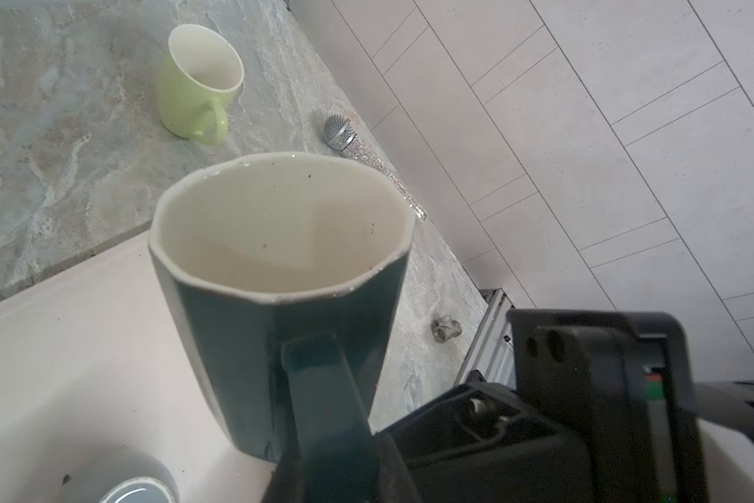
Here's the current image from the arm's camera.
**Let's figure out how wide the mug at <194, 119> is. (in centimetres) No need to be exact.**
My estimate is 9 cm.

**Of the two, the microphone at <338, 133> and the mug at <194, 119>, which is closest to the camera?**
the mug

